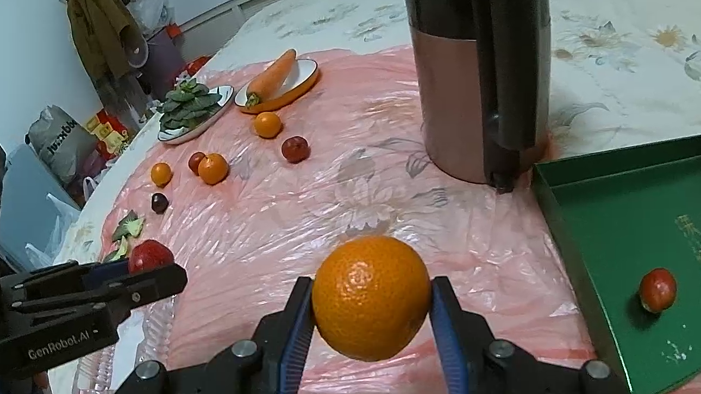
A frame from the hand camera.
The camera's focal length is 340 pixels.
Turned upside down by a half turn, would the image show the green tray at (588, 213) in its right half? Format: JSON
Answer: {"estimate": "no"}
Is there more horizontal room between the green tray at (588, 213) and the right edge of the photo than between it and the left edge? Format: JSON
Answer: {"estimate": "no"}
